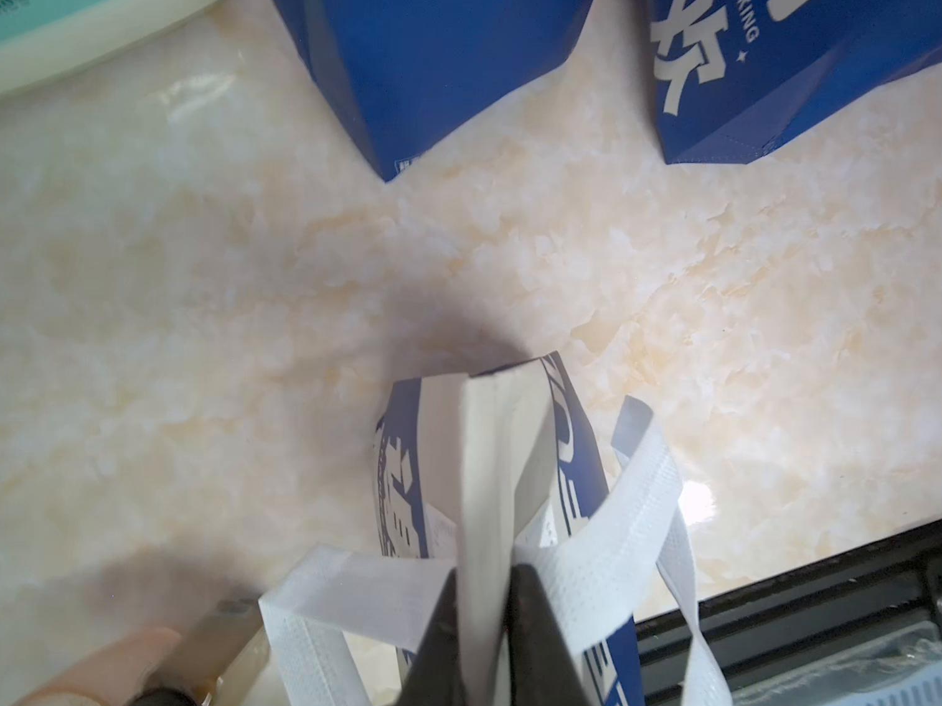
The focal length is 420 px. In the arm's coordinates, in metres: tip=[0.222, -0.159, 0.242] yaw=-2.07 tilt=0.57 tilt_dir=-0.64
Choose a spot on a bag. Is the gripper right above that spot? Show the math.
Bag: at (758, 64)
Going straight down, the gripper lands at: (487, 593)
Gap right in the picture ≈ 0.182 m
Gap up in the picture ≈ 0.235 m
Picture right, in the arm's axes = (cos(yaw), sin(yaw)) = (cos(-2.07), sin(-2.07)) = (-0.479, -0.878)
Picture up, in the arm's axes = (-sin(yaw), cos(yaw)) = (0.878, -0.479)
Move = gap right * picture right + gap up * picture up = 0.182 * (-0.479, -0.878) + 0.235 * (0.878, -0.479) = (0.119, -0.272) m
Goal = tip + move = (0.222, -0.159) + (0.119, -0.272) = (0.341, -0.431) m
Length of the move = sqrt(0.119^2 + (-0.272)^2) = 0.297 m
Lined up (within 0.02 m)? 0.297 >= 0.02, so no
